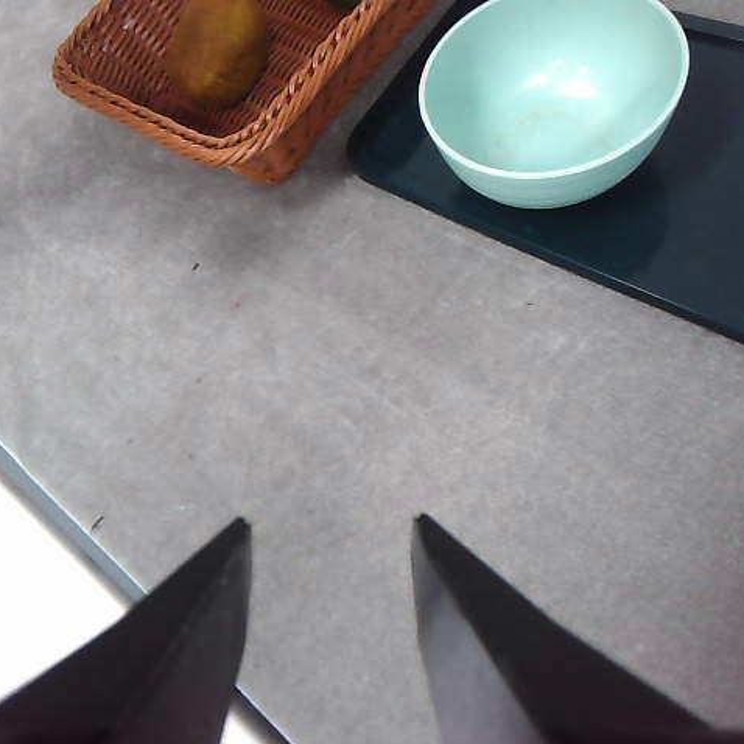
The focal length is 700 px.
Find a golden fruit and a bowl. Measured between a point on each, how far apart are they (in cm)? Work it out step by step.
Golden fruit: at (220, 49), depth ≈ 43.4 cm
Bowl: at (553, 92), depth ≈ 38.9 cm
Difference across the image ≈ 19.6 cm
Depth difference = 43.4 − 38.9 = 4.5 cm
Total distance = √(difference across the image² + depth difference²) = √(19.6² + 4.5²) = 20.1 cm
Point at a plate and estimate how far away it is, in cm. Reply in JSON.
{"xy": [721, 234], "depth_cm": 33.0}
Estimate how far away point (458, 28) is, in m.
0.36
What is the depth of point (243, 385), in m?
0.38
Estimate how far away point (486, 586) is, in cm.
9.5
